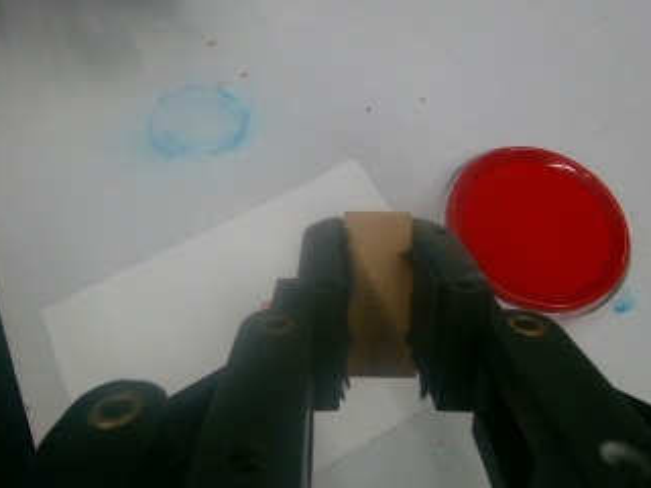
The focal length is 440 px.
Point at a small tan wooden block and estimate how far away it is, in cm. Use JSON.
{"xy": [379, 228], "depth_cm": 9.7}
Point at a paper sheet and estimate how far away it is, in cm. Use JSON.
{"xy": [147, 328], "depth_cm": 17.4}
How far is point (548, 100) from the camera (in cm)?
23.0
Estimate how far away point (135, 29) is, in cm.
24.0
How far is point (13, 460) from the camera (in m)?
0.156
